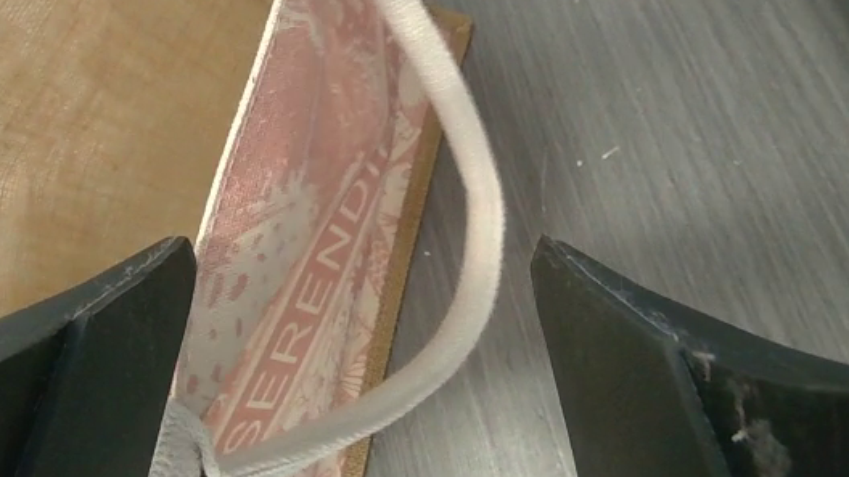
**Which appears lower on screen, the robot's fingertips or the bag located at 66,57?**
The robot's fingertips.

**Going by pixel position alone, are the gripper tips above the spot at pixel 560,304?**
Yes.

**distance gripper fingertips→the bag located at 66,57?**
Approx. 0.221 meters.

